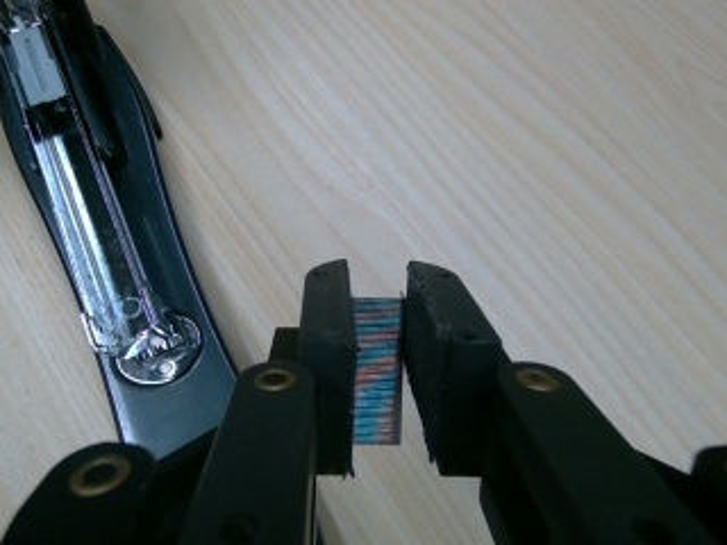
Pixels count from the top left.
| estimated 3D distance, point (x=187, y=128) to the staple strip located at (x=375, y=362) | 5.7 in |
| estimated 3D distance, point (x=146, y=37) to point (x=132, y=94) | 1.7 in |
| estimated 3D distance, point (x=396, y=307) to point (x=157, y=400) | 3.7 in |
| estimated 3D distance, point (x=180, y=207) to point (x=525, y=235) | 5.4 in |
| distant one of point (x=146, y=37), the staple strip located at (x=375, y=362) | point (x=146, y=37) |
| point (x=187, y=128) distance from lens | 7.8 in |
